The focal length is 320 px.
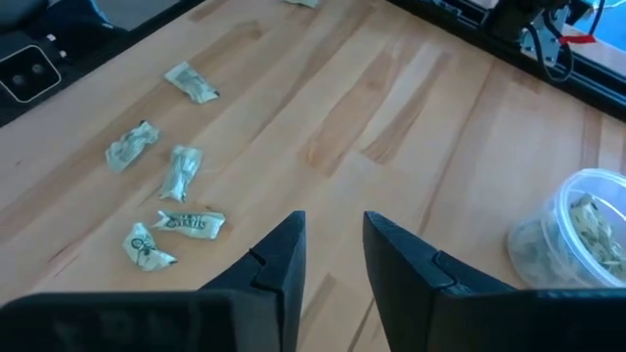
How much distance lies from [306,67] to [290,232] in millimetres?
336

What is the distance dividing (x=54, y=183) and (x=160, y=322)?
31.4cm

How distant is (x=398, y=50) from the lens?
0.437 metres

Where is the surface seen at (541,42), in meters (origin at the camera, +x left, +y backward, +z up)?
(-0.320, -0.438, 0.183)

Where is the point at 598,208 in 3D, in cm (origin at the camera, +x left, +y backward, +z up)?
(-24.6, -27.0, -2.9)

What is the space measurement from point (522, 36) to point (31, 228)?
60.7 cm

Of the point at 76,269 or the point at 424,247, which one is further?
the point at 76,269

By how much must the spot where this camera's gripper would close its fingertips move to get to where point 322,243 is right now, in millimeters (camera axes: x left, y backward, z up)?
(1, -175, -43)

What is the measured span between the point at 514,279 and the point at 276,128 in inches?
10.79

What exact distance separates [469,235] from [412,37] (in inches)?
11.63

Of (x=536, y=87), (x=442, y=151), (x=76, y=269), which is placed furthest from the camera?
(x=536, y=87)

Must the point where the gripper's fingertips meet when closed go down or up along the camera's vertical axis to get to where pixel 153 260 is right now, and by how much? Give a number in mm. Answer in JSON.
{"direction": "down", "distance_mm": 48}

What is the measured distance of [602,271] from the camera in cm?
21.8

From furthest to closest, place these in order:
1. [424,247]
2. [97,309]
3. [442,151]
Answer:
[442,151] > [424,247] > [97,309]

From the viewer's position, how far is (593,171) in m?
0.264

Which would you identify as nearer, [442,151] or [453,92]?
[442,151]

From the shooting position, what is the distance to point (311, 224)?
29.2 cm

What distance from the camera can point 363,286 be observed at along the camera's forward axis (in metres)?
0.272

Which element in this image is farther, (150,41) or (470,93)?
(470,93)

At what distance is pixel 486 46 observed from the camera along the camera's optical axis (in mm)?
464

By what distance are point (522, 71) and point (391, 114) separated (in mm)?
244

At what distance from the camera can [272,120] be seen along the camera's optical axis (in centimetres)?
34.2

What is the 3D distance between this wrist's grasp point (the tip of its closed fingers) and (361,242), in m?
0.191

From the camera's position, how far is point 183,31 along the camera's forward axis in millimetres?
386

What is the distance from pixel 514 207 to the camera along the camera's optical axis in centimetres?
33.8

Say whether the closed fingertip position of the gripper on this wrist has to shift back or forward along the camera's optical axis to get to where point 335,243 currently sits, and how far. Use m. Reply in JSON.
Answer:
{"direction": "forward", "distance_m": 0.177}

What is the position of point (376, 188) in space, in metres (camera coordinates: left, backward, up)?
(-0.066, -0.322, -0.014)
